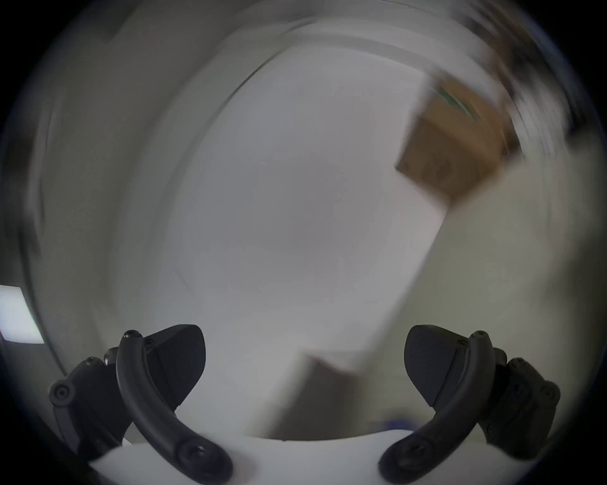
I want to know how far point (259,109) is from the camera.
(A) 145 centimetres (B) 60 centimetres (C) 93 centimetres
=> (A)
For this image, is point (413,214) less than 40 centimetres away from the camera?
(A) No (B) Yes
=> (A)
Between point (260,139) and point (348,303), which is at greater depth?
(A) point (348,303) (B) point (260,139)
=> (B)
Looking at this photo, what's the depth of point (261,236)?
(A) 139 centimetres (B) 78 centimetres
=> (A)
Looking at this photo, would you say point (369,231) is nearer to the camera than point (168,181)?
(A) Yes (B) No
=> (A)
